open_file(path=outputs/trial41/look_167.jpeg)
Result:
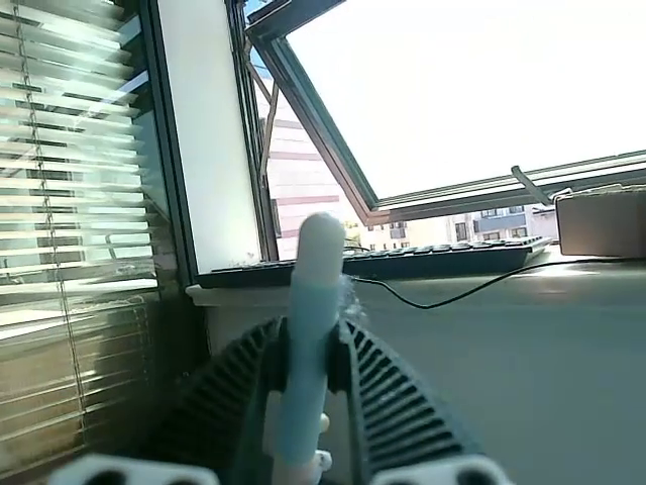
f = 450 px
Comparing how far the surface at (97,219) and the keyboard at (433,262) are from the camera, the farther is the surface at (97,219).
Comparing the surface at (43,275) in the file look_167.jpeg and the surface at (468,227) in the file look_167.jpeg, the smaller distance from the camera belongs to the surface at (43,275) in the file look_167.jpeg.
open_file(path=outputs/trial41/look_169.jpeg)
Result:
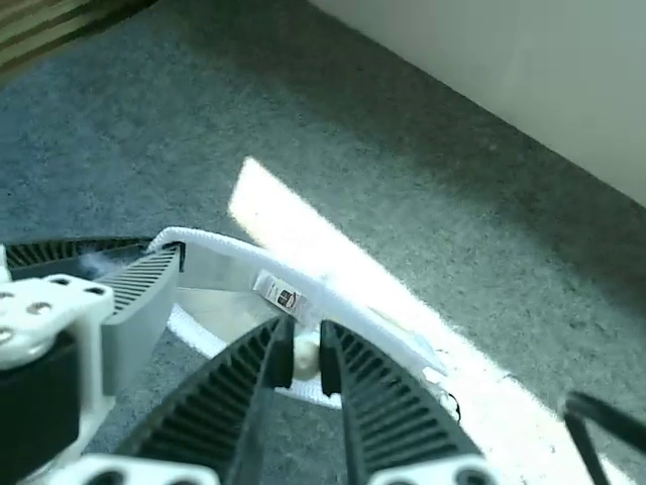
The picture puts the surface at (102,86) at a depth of 49 cm.
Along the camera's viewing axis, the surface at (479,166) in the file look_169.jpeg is 44 cm out.
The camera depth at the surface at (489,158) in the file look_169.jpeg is 44 cm.
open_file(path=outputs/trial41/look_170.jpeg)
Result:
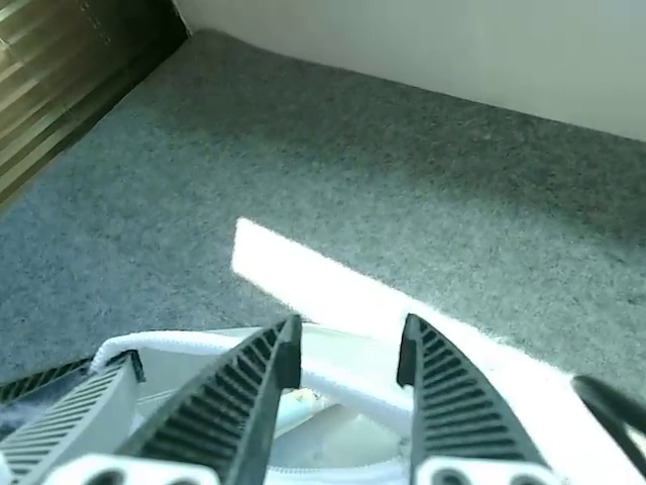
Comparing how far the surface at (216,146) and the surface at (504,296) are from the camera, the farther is the surface at (216,146).
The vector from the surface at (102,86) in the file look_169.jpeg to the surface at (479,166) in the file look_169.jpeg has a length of 40 cm.
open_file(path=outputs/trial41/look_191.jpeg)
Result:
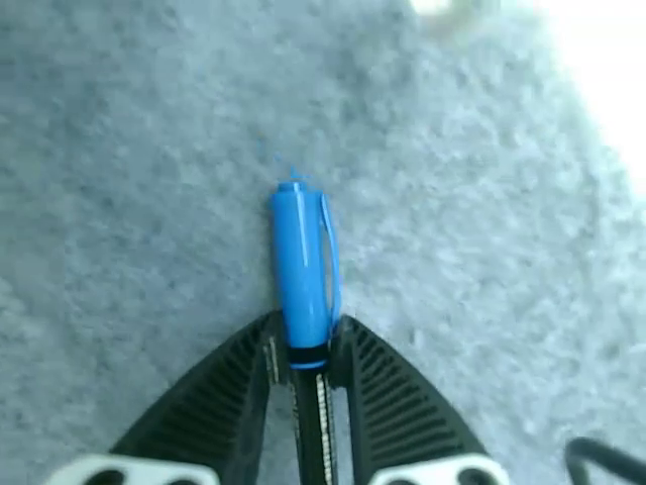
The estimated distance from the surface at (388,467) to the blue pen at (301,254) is 5 cm.
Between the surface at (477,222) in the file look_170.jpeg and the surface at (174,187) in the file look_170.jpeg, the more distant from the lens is the surface at (174,187) in the file look_170.jpeg.
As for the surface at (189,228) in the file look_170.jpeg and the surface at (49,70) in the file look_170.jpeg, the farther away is the surface at (49,70) in the file look_170.jpeg.
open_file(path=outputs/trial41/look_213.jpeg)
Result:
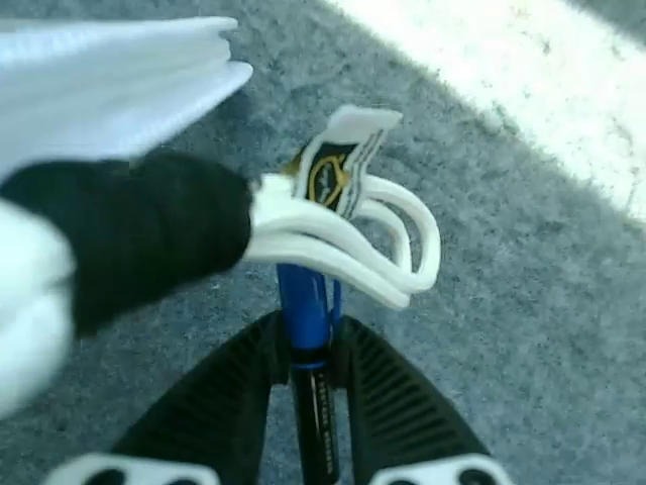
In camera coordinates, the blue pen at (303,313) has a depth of 12 cm.
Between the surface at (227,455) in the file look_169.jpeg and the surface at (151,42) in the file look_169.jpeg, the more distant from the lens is the surface at (151,42) in the file look_169.jpeg.
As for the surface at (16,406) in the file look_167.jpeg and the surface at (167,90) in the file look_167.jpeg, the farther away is the surface at (167,90) in the file look_167.jpeg.
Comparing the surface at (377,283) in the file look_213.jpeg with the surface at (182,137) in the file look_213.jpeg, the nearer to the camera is the surface at (377,283) in the file look_213.jpeg.
